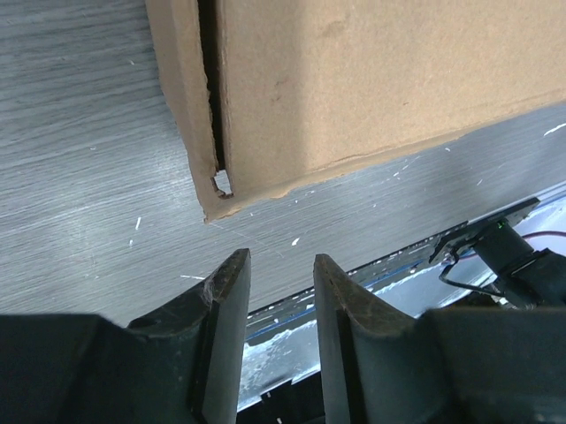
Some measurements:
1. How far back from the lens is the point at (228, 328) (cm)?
10.4 cm, roughly.
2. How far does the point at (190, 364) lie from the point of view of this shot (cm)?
I'd say 6.4 cm.
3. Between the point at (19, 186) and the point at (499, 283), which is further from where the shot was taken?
The point at (499, 283) is farther.
